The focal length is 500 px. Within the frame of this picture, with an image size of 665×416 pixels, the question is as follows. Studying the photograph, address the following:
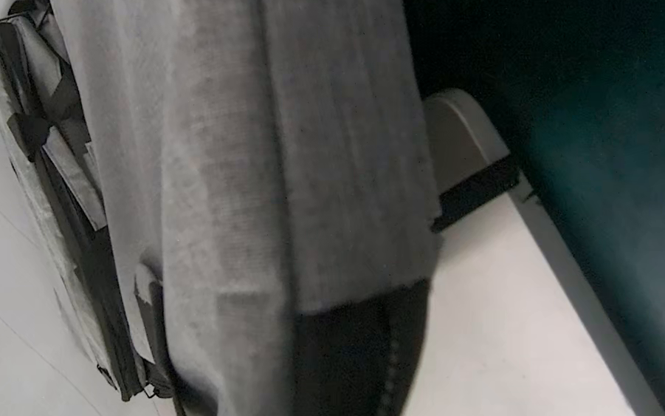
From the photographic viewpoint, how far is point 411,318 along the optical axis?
69mm

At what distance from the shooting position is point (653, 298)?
12.2 centimetres

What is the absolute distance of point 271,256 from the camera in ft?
0.20

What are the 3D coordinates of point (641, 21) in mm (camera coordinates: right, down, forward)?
(59, -34, 100)

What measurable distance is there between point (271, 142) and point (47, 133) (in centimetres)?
47.5

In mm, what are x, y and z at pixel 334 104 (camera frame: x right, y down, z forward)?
(0, -13, 64)

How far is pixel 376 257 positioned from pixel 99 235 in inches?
18.89

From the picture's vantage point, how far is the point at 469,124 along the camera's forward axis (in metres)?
0.13

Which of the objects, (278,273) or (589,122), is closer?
(278,273)

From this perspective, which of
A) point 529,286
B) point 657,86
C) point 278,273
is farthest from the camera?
point 529,286

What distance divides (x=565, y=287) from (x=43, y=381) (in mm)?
786

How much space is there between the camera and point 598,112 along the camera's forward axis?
0.11 metres

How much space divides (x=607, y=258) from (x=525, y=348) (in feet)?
0.11

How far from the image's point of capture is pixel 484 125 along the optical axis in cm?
13.0

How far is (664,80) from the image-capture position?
0.334 feet

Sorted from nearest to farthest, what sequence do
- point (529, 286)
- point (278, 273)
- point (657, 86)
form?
1. point (278, 273)
2. point (657, 86)
3. point (529, 286)

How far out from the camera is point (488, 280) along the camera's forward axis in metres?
0.15

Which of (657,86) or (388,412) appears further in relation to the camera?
(657,86)

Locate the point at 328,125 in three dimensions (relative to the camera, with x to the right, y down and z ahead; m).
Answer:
(-0.001, -0.010, 0.064)

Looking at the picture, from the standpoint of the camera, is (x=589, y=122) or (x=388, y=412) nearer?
(x=388, y=412)

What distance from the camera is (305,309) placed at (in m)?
0.06

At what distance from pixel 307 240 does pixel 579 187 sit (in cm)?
8.7

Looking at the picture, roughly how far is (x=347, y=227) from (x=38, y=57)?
502 millimetres
